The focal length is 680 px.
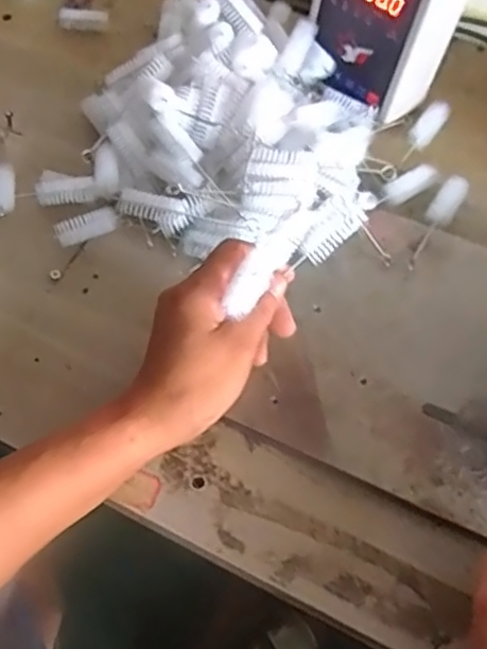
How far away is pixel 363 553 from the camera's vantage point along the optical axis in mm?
437

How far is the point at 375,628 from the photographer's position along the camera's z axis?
416mm

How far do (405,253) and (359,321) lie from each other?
0.075 meters

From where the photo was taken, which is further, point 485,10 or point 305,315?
point 485,10

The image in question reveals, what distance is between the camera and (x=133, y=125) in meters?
0.554

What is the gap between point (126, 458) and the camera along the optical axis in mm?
405

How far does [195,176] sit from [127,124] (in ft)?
0.269

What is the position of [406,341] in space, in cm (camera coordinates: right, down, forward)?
(11.3, 1.2, 51.8)

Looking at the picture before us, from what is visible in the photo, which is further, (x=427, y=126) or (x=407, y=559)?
(x=427, y=126)

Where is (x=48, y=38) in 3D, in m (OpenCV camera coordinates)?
(-0.209, -0.304, 0.687)

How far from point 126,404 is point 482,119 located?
45.7 centimetres

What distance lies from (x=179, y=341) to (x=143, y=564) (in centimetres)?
63.9

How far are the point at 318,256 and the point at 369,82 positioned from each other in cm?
25.5

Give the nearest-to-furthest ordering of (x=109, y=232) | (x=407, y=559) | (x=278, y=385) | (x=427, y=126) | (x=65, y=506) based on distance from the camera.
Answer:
(x=65, y=506) < (x=407, y=559) < (x=278, y=385) < (x=109, y=232) < (x=427, y=126)

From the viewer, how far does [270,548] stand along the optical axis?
0.433 m

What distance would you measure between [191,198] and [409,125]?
9.41 inches

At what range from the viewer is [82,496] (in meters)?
0.401

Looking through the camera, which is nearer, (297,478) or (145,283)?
(297,478)

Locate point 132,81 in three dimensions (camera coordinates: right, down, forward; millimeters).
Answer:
(-97, -208, 567)

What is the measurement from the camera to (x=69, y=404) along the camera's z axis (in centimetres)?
46.2

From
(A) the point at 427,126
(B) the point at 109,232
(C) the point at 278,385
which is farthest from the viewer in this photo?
(A) the point at 427,126

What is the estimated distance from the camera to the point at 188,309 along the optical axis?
0.409m

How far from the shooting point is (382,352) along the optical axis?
51.0 cm
